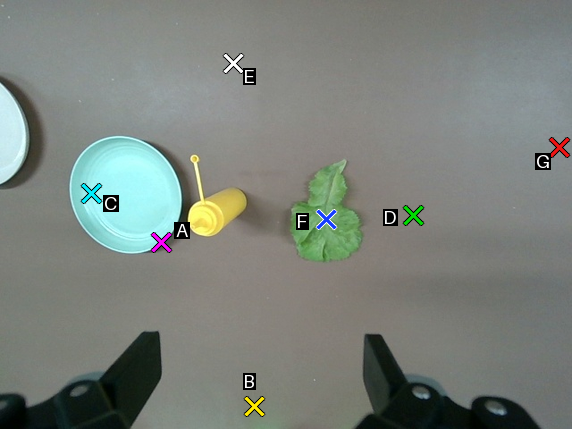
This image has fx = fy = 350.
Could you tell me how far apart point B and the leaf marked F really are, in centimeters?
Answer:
That's roughly 39.5 cm.
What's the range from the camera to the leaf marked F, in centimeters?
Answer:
It's 56.3 cm away.
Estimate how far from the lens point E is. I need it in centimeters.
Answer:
It's 53.9 cm away.
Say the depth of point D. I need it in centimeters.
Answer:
Somewhere near 55.7 cm.
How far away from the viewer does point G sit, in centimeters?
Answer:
It's 51.3 cm away.
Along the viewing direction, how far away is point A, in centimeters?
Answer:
Depth: 58.5 cm.
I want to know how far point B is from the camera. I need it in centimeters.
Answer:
66.2 cm.
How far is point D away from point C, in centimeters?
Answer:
About 54.8 cm apart.
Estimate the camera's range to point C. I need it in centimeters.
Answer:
I'd estimate 60.0 cm.
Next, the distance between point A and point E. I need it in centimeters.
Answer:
Roughly 31.5 cm.
